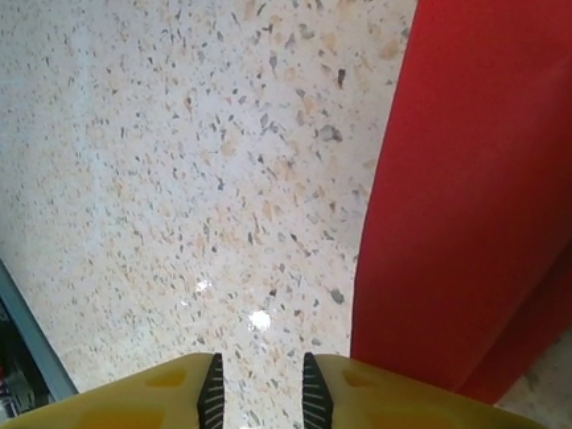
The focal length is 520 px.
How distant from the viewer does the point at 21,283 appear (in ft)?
1.164

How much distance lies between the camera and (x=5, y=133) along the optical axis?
29.9cm

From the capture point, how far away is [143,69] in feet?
0.521

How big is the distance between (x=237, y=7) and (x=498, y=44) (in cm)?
6.6

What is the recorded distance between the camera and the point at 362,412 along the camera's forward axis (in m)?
0.069

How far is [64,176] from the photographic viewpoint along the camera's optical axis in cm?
23.8

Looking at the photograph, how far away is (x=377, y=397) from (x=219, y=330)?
0.313 feet

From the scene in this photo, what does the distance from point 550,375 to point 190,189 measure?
104mm

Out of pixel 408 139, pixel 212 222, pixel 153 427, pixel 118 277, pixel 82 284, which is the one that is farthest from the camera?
pixel 82 284

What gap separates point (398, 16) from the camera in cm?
8.9

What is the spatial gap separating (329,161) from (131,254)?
0.382 ft

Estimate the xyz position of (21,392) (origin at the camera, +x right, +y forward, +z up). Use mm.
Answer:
(-204, 393, -138)

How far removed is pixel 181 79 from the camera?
0.473 ft

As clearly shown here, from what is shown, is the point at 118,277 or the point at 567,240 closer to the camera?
the point at 567,240

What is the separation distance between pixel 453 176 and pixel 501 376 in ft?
0.114

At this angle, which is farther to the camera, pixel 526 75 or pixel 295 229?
pixel 295 229

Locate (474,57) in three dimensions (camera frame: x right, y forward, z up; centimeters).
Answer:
(2.8, 7.8, 2.4)

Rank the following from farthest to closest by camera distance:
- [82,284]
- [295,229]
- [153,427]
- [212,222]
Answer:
[82,284] > [212,222] > [295,229] > [153,427]

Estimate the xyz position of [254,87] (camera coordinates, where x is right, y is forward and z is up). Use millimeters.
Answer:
(-8, 122, 30)

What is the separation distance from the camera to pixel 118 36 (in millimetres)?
166

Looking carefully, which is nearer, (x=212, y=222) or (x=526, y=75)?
(x=526, y=75)

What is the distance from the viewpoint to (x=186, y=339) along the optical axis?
18.0cm

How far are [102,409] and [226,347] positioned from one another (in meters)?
0.093
